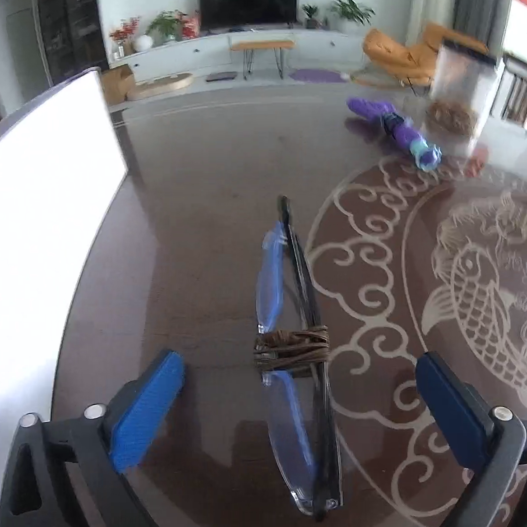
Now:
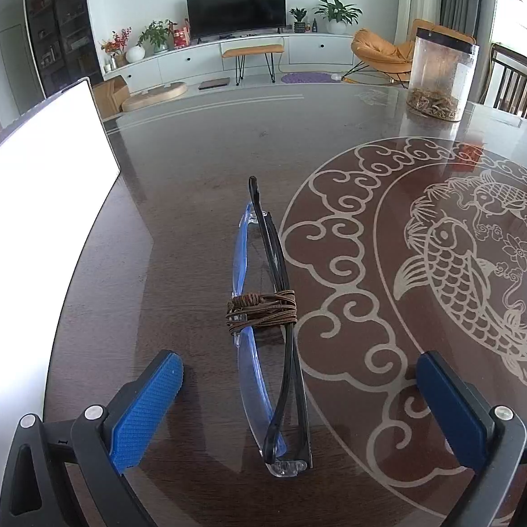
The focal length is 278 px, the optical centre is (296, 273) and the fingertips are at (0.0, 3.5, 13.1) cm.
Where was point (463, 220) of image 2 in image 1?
[486, 248]
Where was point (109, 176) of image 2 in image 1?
[115, 175]
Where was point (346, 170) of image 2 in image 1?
[372, 187]
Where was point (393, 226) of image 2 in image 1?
[420, 252]
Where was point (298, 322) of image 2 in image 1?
[329, 358]
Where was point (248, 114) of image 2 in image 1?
[267, 115]
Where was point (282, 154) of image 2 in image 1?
[303, 164]
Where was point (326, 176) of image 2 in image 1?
[352, 193]
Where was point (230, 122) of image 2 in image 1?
[247, 122]
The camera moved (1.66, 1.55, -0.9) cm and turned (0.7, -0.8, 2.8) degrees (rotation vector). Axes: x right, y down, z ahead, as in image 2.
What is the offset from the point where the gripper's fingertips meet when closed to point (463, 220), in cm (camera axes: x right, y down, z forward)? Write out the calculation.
In image 1: (486, 248)
Lens distortion: too large to triangulate
Depth by eye ≈ 17.1 cm
Right of the camera ≈ 12.0 cm
Down from the camera ≈ -3.8 cm
Offset = (right, down, depth) - fingertips = (12.0, -3.8, 17.1) - (0.0, 3.5, 13.1) = (12.0, -7.3, 4.0) cm
Between the fingers? no
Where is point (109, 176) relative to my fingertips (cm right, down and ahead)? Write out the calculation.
In image 1: (115, 175)
Lens distortion: too large to triangulate
Depth by eye ≈ 19.6 cm
Right of the camera ≈ -16.7 cm
Down from the camera ≈ -8.7 cm
Offset = (right, down, depth) - fingertips = (-16.7, -8.7, 19.6) - (0.0, 3.5, 13.1) = (-16.7, -12.2, 6.5) cm
Between the fingers? no
